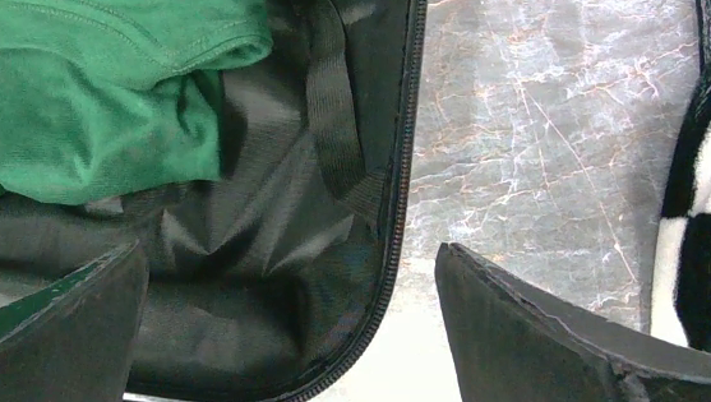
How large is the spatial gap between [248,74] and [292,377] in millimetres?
164

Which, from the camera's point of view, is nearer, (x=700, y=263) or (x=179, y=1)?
(x=179, y=1)

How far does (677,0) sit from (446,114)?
14.8 centimetres

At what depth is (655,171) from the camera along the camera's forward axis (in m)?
0.325

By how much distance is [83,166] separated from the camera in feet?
0.787

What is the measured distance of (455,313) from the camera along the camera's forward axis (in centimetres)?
13.6

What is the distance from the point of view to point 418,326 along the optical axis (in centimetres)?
30.9

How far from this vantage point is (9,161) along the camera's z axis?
9.40 inches

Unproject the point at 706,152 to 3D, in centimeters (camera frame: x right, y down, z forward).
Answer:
(17.2, -2.4, 29.1)

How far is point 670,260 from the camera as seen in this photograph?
0.299 metres

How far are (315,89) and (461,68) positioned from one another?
93 millimetres

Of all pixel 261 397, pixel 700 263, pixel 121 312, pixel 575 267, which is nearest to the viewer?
pixel 121 312

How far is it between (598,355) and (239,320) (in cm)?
17.7

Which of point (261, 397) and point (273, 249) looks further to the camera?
point (273, 249)

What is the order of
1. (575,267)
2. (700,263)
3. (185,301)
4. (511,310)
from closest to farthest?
(511,310)
(185,301)
(700,263)
(575,267)

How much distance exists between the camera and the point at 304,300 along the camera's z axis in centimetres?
24.8

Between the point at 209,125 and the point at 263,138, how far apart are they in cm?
3.7

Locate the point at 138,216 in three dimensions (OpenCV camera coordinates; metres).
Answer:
(-0.108, 0.008, 0.265)

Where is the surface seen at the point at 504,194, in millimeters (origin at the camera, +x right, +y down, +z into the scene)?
(82, -4, 318)

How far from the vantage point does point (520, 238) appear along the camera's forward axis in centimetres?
31.7

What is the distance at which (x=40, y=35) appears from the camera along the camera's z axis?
0.797ft

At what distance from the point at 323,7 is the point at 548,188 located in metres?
0.159

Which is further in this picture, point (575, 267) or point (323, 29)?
point (575, 267)
